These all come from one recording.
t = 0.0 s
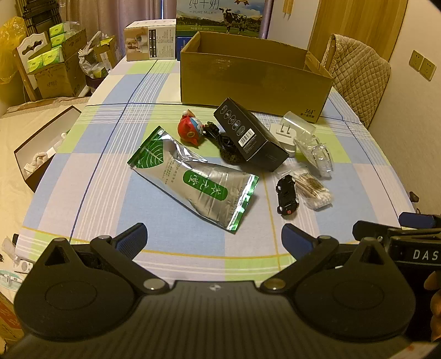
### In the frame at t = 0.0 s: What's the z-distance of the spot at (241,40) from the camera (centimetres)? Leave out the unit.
47.0

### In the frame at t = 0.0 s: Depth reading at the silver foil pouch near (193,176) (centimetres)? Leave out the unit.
28.5

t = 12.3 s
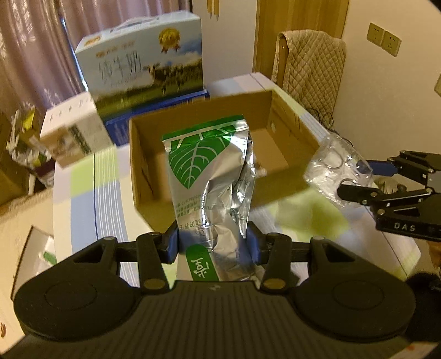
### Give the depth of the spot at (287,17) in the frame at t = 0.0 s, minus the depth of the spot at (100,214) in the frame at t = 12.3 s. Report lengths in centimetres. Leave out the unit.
45.1

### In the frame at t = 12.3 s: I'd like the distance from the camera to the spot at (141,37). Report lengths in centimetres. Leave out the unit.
32.3

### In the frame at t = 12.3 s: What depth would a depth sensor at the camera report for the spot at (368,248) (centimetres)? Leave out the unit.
33.7

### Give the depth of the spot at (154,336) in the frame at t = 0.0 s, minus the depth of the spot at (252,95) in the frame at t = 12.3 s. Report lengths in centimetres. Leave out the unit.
-39.4

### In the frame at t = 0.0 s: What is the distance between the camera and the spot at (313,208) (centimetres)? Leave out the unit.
31.6

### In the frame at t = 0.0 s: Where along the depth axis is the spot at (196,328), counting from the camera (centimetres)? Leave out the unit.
4.2

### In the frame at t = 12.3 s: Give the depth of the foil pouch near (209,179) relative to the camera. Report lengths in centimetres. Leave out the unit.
13.0

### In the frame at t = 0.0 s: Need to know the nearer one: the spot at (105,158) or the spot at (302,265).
spot at (302,265)

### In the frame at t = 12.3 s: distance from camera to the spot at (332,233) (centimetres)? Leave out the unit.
36.8

